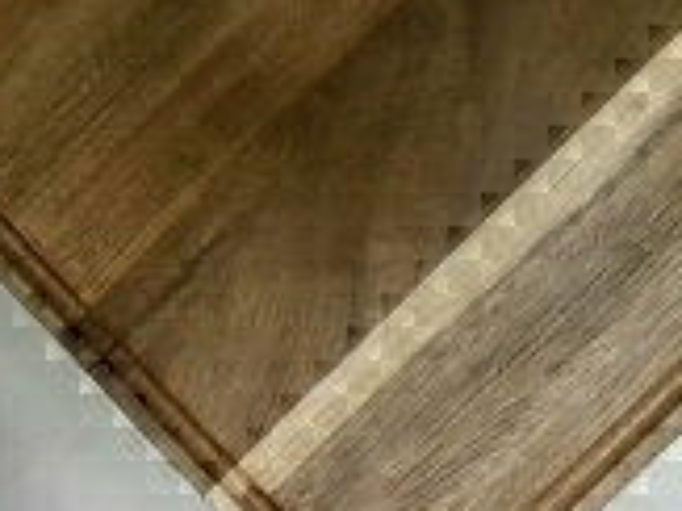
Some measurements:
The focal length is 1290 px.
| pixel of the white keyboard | Not found |
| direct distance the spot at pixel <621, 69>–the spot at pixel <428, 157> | 69 millimeters |
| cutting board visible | Yes |
